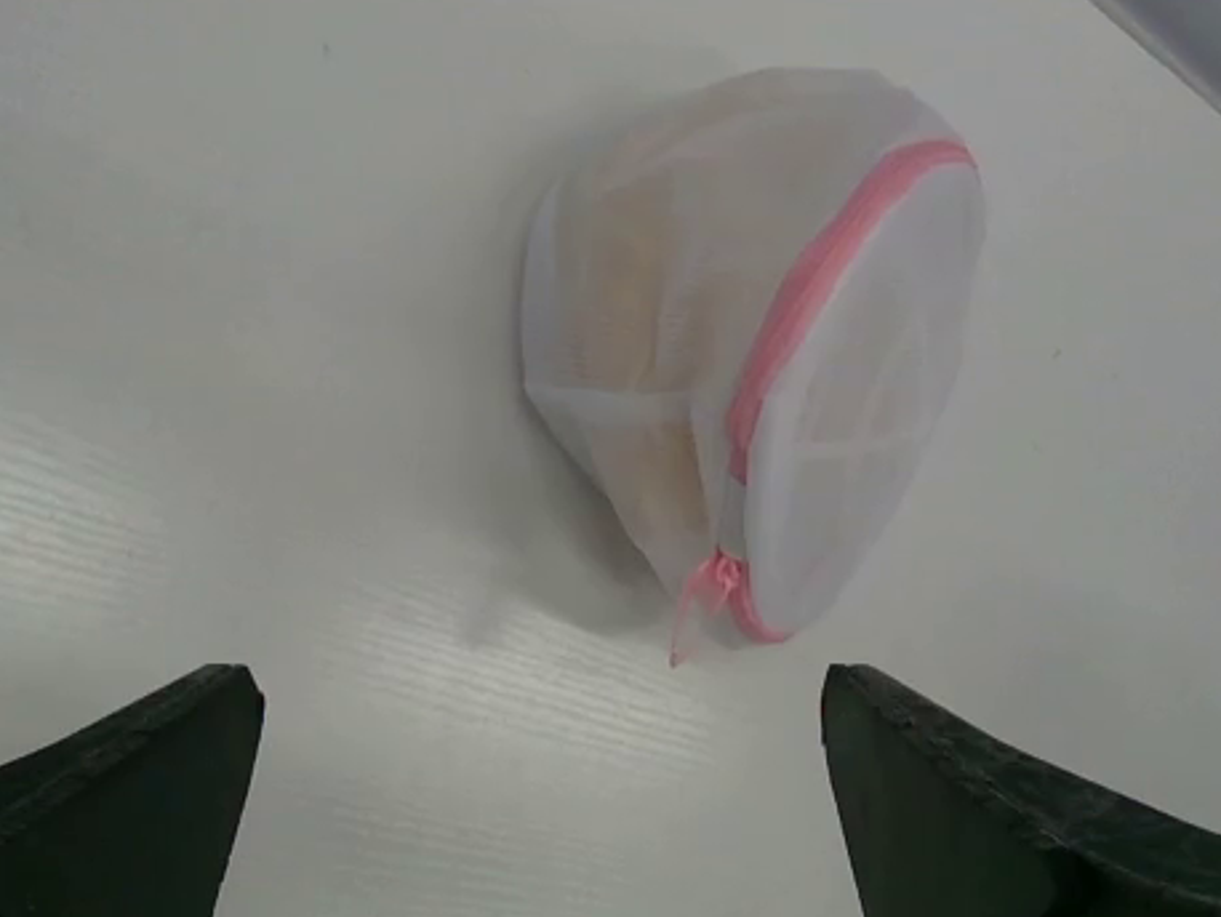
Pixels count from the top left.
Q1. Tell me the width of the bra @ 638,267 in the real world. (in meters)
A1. 0.151 meters.

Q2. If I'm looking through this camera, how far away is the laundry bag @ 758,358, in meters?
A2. 0.277 meters.

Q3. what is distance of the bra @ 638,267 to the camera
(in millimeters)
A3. 318 millimeters.

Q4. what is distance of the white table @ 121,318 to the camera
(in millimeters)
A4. 315 millimeters.

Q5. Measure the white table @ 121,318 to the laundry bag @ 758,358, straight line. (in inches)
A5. 7.5 inches.

